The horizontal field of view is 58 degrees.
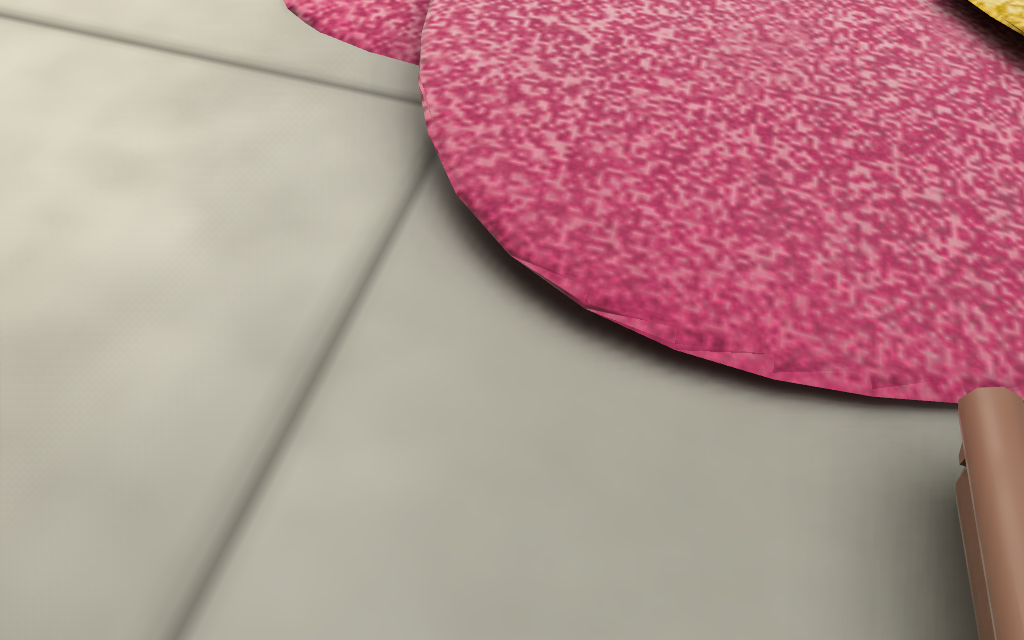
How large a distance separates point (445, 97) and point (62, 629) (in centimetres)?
22.2

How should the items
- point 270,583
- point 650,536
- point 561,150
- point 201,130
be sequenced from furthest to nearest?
1. point 201,130
2. point 561,150
3. point 650,536
4. point 270,583

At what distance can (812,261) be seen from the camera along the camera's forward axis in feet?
1.011

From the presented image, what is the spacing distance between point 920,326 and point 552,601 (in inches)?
6.17

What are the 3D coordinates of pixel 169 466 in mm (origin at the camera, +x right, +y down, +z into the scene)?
(-88, 38, 239)

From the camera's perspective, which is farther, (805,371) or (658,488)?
(805,371)

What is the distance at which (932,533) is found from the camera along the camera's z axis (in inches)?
9.77

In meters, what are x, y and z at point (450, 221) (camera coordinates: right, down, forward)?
(-0.022, -0.035, 0.326)

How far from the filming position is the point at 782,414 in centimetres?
27.4

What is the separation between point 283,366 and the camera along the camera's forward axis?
0.268m

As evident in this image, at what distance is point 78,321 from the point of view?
10.72 inches

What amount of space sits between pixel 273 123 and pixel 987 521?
0.913 feet

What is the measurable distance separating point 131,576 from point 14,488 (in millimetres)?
41

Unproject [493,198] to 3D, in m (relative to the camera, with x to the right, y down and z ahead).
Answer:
(-0.006, -0.041, 0.311)

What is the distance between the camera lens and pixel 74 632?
0.670 ft

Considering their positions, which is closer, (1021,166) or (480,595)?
(480,595)

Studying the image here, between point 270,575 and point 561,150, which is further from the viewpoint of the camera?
point 561,150

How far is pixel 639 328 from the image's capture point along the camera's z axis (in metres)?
0.282

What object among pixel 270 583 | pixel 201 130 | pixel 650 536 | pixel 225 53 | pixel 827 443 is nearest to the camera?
pixel 270 583

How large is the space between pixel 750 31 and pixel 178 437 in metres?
0.293

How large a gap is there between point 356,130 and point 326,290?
0.094m

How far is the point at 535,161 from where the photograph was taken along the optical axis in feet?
1.064

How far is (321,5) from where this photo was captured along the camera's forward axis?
42.7 cm
